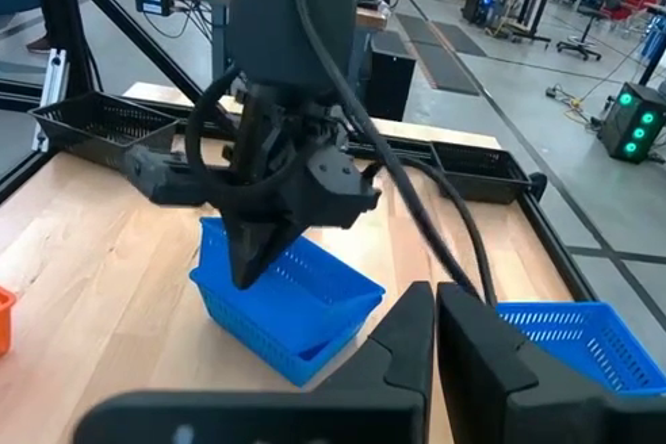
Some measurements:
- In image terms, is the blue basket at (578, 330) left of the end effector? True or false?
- False
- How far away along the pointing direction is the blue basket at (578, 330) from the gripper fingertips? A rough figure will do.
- Around 33 cm
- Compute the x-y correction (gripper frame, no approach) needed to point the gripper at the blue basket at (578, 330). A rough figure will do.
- Right: 21 cm and down: 22 cm
